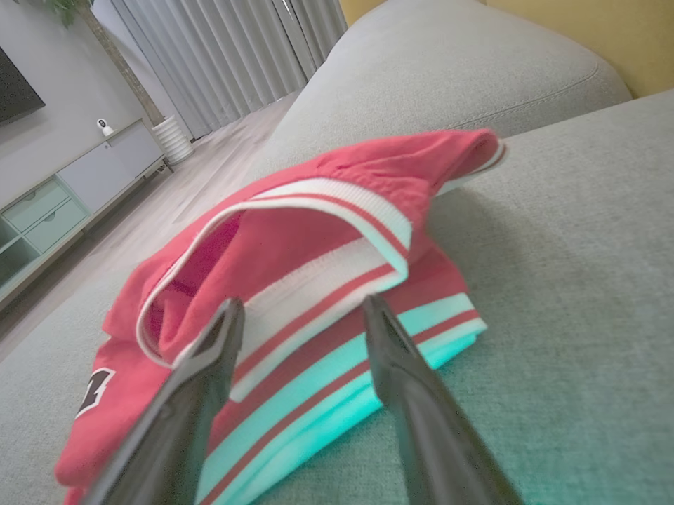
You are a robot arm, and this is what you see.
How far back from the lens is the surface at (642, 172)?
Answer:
18.1 cm
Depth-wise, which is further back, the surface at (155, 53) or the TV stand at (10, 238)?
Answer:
The surface at (155, 53)
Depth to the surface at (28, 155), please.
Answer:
211.7 cm
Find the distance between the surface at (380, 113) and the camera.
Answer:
52.0 cm
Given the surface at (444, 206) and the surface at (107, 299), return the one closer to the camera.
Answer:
The surface at (444, 206)
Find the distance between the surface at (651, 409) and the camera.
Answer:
10.1 cm
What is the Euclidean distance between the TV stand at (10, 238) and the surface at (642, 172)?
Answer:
253.3 cm
